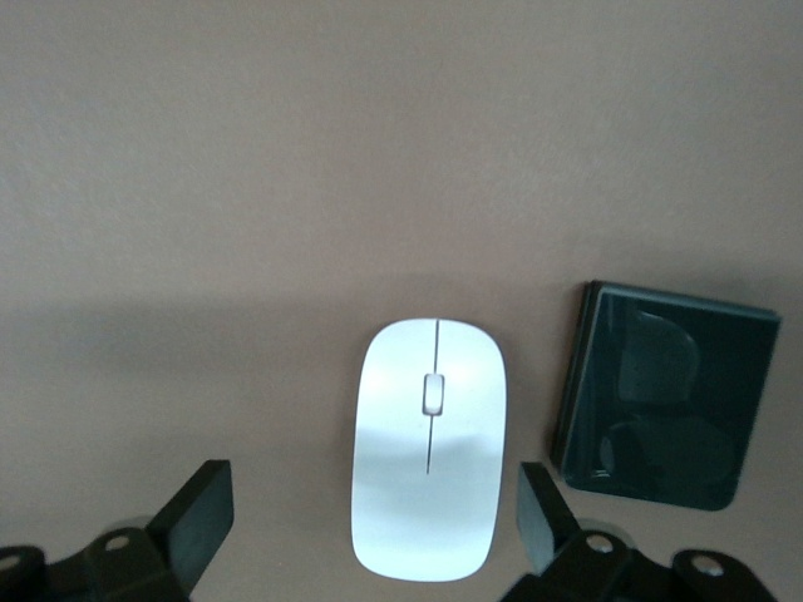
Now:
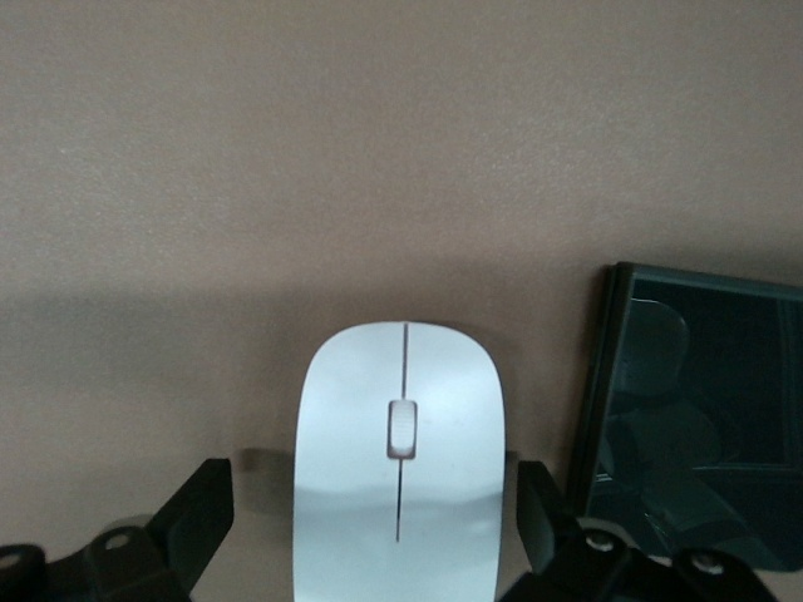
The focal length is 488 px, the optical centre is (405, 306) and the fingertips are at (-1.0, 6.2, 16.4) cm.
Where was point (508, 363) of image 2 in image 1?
[510, 352]
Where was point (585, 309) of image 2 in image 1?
[568, 314]
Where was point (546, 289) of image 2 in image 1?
[540, 298]
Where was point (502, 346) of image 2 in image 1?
[506, 339]
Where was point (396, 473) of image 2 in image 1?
[428, 425]
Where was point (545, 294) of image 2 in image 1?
[539, 302]
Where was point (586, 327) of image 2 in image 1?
[569, 328]
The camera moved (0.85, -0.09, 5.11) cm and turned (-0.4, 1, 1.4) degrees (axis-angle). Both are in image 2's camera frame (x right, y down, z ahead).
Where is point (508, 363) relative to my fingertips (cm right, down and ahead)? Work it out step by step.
Match in image 1: (510, 352)
Lens distortion: small
Corrected for the turn = (510, 352) rotated by (0.4, -1, -1.4) degrees = (502, 346)
Shift in y = 346 - 363 = -17 px
Pixels from centre = 346 - 306 = 40 px
Depth = (focal length * move down - pixels from centre * move ahead) / shift = (488 * (-0.09) - 40 * 5.11) / (-17) = (-43.92 - 204.4) / (-17) = -248.32 / (-17) = 14.6 cm
Right of the camera = (x - centre x) * depth / focal length = (508 - 405) * 14.6 / 488 = 3.1 cm
Down from the camera = (y - centre y) * depth / focal length = (363 - 306) * 14.6 / 488 = 1.7 cm
Offset = (right, down, depth) - fingertips = (3.1, 1.7, 14.6) - (-1.0, 6.2, 16.4) = (4.1, -4.5, -1.8) cm
Between the fingers? no
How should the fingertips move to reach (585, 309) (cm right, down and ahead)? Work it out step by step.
Match in image 1: (568, 314)
Lens distortion: small
Corrected for the turn = (568, 314) rotated by (0.4, -1, -1.4) degrees = (559, 307)
Shift in x = 559 - 585 = -26 px
Pixels from centre = 559 - 405 = 154 px
Depth = (focal length * move right - pixels from centre * move ahead) / shift = (488 * 0.85 - 154 * 5.11) / (-26) = (414.8 - 786.94) / (-26) = -372.14 / (-26) = 14.3 cm
Right of the camera = (x - centre x) * depth / focal length = (585 - 405) * 14.3 / 488 = 5.3 cm
Down from the camera = (y - centre y) * depth / focal length = (309 - 306) * 14.3 / 488 = 0.1 cm
Offset = (right, down, depth) - fingertips = (5.3, 0.1, 14.3) - (-1.0, 6.2, 16.4) = (6.3, -6.1, -2.1) cm
Between the fingers? no
